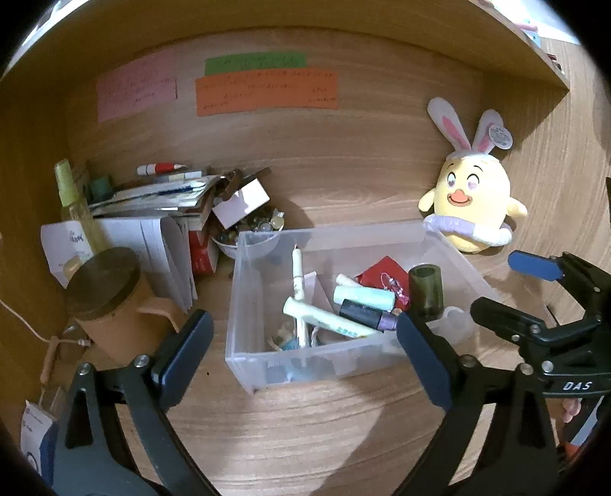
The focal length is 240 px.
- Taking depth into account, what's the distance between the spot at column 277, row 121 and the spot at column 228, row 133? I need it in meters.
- 0.075 m
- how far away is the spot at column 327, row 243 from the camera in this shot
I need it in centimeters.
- 29.1 cm
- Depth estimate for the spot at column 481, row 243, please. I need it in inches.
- 11.7 in
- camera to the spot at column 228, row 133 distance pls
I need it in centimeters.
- 30.4 cm
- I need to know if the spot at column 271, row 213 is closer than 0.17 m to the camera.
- no
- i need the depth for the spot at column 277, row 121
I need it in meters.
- 0.310 m
